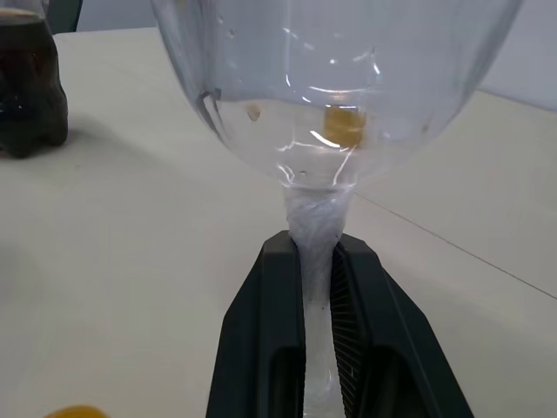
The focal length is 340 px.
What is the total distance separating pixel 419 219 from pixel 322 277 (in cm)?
16.3

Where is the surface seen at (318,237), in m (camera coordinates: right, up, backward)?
(0.010, -0.007, -0.083)

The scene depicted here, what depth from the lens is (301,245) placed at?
82 mm

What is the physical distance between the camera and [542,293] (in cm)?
18.1

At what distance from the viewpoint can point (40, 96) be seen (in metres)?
0.234

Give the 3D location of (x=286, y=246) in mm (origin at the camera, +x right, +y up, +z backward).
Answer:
(3, -8, -79)

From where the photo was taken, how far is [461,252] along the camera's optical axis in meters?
0.202

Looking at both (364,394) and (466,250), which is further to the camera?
(466,250)

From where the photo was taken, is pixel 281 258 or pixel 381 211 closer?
pixel 281 258

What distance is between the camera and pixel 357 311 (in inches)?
2.53

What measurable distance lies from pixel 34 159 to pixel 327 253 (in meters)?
0.243

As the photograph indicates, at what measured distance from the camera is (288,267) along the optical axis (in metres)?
0.071

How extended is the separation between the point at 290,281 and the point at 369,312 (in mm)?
16

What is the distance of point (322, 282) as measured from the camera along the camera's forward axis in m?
0.083

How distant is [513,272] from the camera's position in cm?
19.2

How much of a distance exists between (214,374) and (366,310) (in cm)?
2.9

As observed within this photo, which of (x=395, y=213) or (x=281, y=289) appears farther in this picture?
(x=395, y=213)
